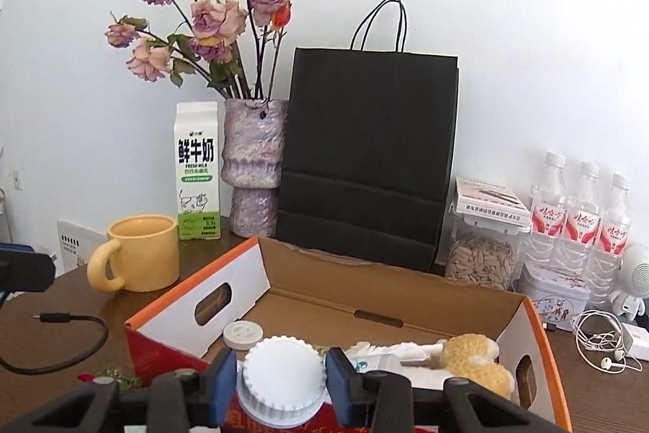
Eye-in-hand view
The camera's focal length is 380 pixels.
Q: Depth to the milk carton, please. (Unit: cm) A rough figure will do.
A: 56
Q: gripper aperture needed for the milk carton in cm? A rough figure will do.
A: 7
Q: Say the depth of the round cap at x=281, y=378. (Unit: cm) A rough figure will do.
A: 12
